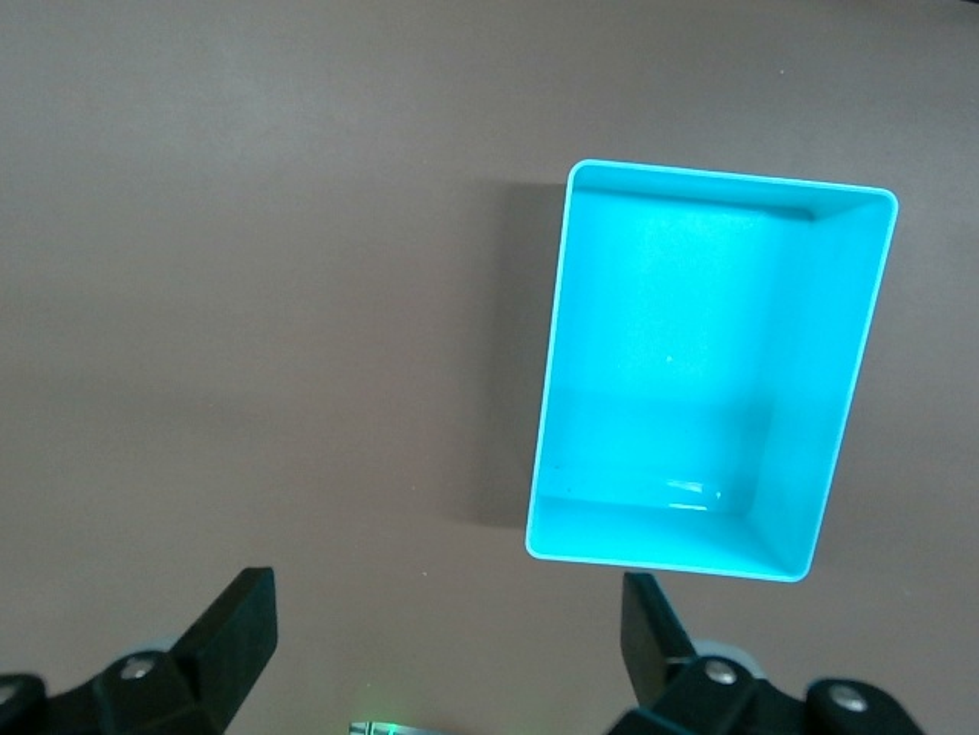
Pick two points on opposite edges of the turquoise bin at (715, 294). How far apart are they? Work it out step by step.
Actual size ≈ 25.3 cm
Opposite edges: (550, 354), (852, 390)
Size in the image = √((852 − 550)² + (390 − 354)²) = 304 px
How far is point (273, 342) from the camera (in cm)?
56.9
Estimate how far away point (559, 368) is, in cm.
56.9
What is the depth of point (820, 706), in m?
0.09
